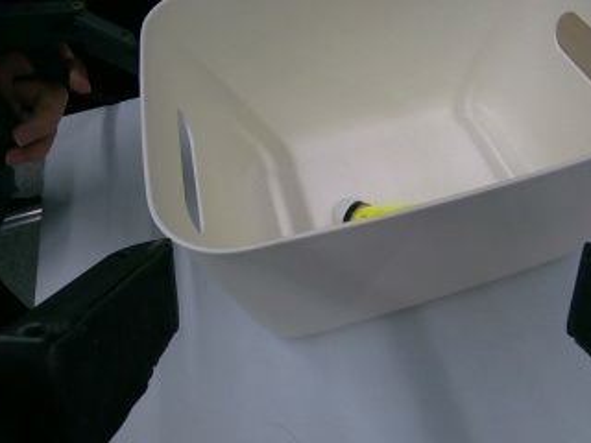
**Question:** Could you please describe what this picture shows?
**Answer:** A white plastic bin with cut-out handles stands on a pale surface with a partly hidden yellow, black and white object inside, while dark gripper fingers show at the edges and a person's hand is at the upper left.

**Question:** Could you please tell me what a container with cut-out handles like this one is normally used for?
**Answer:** It is normally used for storing and carrying things.

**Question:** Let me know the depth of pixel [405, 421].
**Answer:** Pixel [405, 421] sits about 23.7 centimetres away.

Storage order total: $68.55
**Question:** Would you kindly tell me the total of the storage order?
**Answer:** The storage order total is $68.55.

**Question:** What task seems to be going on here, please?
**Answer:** Possibly picking up or placing an object

